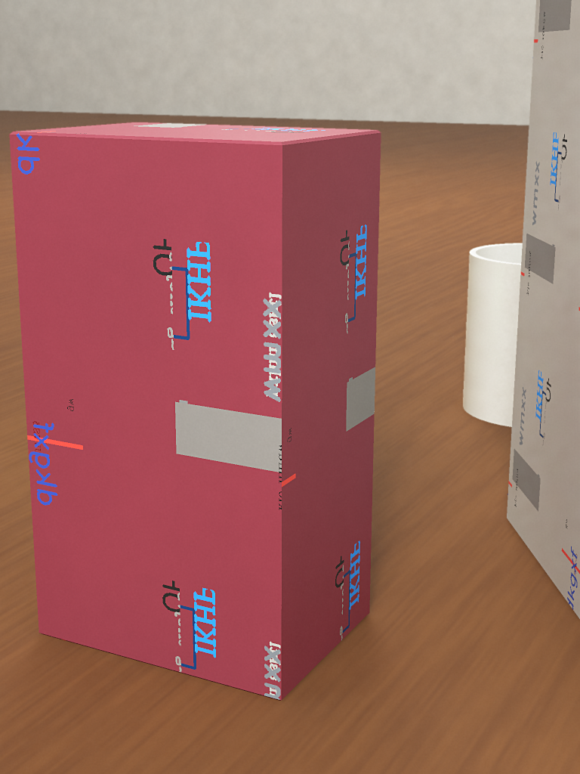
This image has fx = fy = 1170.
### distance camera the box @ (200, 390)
33.8 cm.

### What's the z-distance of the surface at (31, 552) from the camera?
45.8 cm.

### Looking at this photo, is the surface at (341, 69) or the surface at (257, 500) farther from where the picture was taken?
The surface at (341, 69).

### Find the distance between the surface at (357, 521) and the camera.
38.7 cm.

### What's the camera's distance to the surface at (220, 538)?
34.7 cm.

